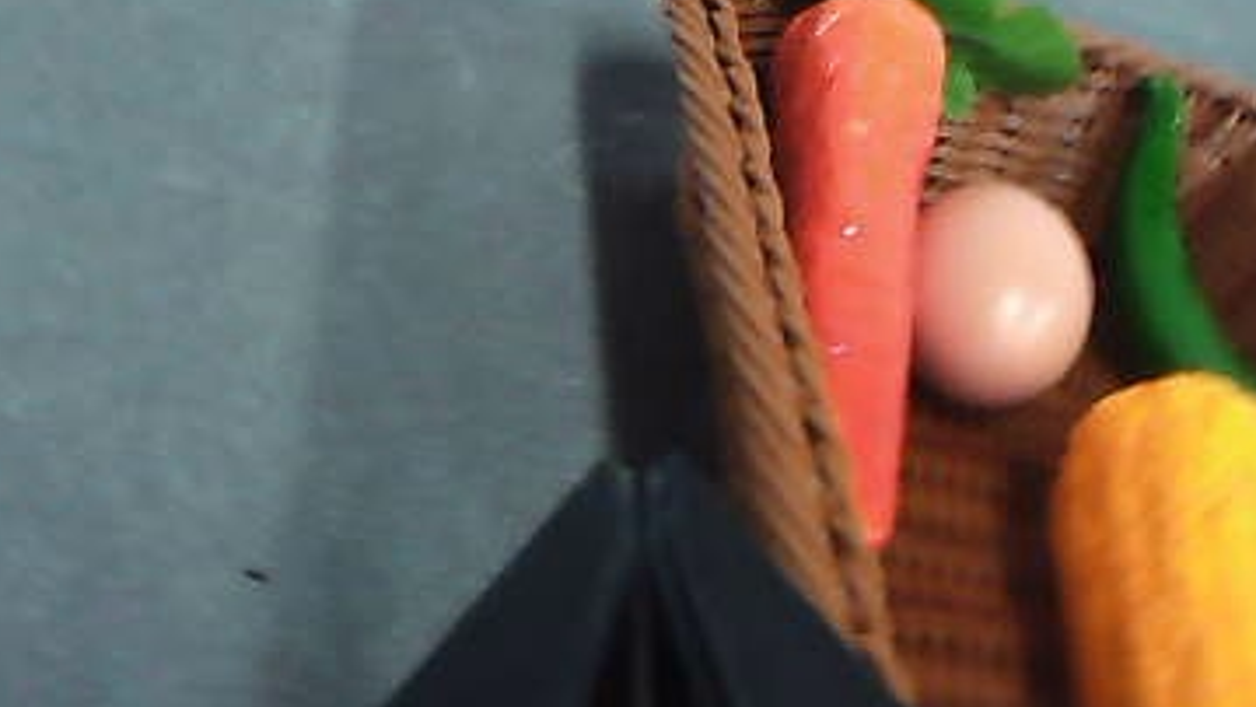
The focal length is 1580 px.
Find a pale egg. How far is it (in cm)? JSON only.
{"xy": [1002, 295], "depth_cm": 33.7}
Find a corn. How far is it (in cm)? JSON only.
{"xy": [1236, 670], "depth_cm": 25.4}
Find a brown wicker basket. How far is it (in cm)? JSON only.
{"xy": [729, 197], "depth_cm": 29.1}
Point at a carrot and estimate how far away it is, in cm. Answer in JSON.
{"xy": [858, 197], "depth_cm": 33.7}
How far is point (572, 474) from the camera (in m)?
0.312
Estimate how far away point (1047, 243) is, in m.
0.349
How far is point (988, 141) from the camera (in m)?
0.426
